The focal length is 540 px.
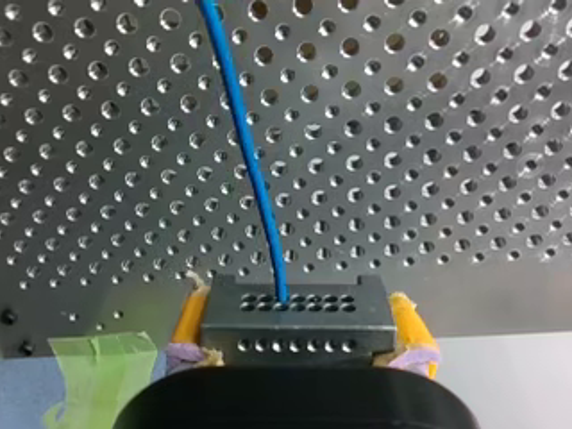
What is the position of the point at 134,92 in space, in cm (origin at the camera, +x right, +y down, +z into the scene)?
(-7.4, -6.0, 26.6)

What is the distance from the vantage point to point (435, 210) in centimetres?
29.8

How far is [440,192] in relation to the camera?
0.292m

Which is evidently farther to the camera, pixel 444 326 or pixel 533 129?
pixel 444 326

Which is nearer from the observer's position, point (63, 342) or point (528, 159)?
point (528, 159)

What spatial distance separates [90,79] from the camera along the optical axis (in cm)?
26.3

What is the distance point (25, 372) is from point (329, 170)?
32.8 centimetres

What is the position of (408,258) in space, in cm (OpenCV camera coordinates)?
(7.4, 2.6, 32.2)

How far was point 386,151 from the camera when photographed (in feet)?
0.915

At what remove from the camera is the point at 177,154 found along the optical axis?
11.21 inches

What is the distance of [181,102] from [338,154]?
0.084 m

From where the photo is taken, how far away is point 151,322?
1.173ft

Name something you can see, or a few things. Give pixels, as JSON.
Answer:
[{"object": "black connector block", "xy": [295, 320]}, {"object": "blue cable", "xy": [251, 152]}]

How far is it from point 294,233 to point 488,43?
140mm

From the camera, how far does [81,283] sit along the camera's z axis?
0.340m

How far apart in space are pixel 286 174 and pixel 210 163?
0.041 meters

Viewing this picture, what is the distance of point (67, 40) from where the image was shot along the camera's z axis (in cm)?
25.3

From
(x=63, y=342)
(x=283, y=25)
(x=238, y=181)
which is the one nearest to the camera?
(x=283, y=25)
